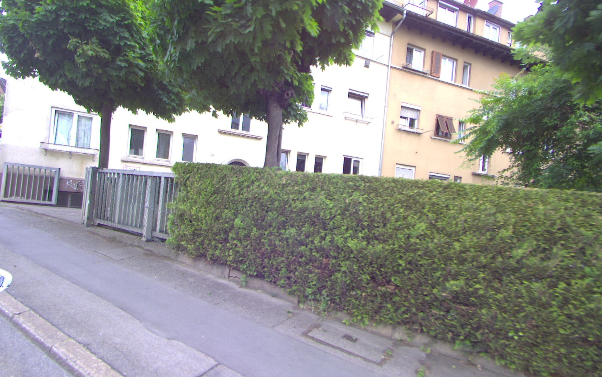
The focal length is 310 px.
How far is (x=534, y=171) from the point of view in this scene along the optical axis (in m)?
8.90

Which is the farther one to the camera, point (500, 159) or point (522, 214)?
point (500, 159)

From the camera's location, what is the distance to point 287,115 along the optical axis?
480cm

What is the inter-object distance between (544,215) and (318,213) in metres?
2.07

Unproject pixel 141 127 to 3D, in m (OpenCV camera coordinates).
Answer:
(-5.62, -2.34, 10.84)

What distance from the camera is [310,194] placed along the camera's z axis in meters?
3.72

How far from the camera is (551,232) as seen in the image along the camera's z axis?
2.49 m

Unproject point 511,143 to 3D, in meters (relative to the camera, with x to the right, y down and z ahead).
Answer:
(6.27, -1.54, 9.26)

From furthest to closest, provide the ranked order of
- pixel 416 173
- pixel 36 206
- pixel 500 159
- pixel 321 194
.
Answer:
pixel 500 159 → pixel 416 173 → pixel 36 206 → pixel 321 194

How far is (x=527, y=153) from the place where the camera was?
355 inches

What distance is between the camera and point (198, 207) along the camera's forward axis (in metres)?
4.55

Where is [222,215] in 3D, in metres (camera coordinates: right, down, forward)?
(-1.11, 0.25, 4.28)

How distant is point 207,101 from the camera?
4.11 metres

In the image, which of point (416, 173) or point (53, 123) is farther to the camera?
point (416, 173)

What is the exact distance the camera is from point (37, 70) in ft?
19.6

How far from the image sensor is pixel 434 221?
294cm

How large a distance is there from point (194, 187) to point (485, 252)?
3785 millimetres

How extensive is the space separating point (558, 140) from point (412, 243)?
7.92 metres

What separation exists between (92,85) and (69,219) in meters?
3.62

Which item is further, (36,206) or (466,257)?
(36,206)

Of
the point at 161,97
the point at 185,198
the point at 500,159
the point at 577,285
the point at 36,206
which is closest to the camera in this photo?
the point at 577,285

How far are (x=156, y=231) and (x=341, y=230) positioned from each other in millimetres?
3838

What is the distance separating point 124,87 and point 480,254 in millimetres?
6375
